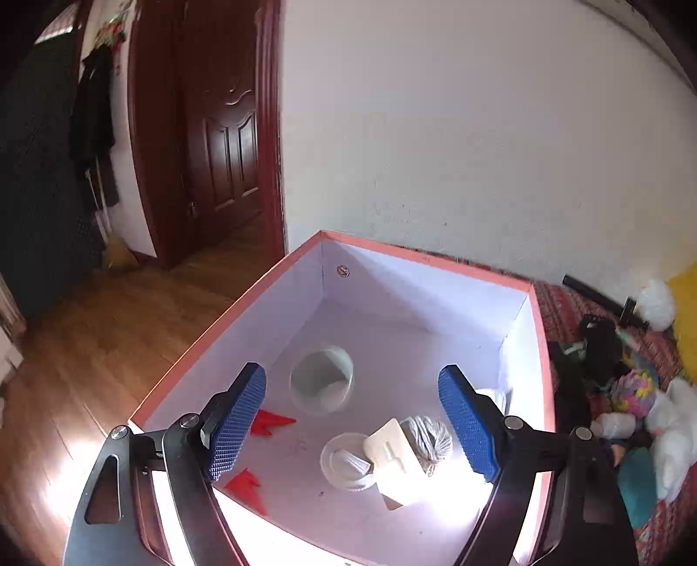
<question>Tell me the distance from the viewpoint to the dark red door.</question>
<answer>Roughly 138.7 cm from the viewpoint.</answer>
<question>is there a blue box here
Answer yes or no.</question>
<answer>no</answer>
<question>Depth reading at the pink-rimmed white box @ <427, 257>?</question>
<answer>Close to 36.1 cm.</answer>
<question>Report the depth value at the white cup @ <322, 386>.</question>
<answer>Roughly 33.0 cm.</answer>
